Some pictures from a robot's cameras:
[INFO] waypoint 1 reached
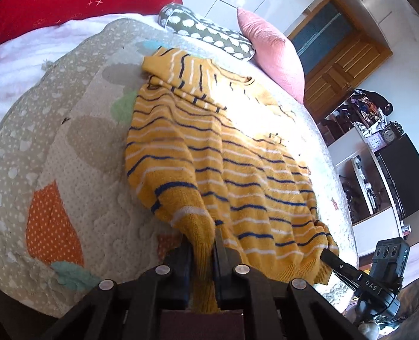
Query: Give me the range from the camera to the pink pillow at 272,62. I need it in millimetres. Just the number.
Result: 600
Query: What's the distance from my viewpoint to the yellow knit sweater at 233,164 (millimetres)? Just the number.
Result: 260
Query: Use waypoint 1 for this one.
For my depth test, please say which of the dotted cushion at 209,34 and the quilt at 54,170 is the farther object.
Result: dotted cushion
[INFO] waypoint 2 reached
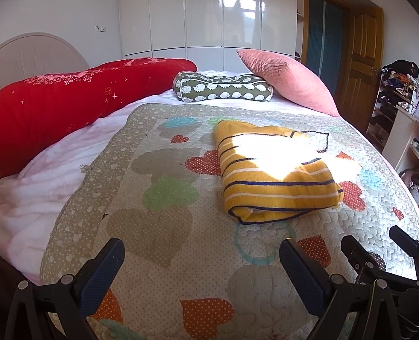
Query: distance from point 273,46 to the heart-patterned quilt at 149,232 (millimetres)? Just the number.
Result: 2250
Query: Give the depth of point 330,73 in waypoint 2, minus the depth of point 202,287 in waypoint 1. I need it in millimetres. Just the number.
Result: 2256
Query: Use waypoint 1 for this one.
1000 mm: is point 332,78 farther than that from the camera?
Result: Yes.
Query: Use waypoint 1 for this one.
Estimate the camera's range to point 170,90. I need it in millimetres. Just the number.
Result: 270
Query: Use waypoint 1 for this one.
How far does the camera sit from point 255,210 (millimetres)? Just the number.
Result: 224
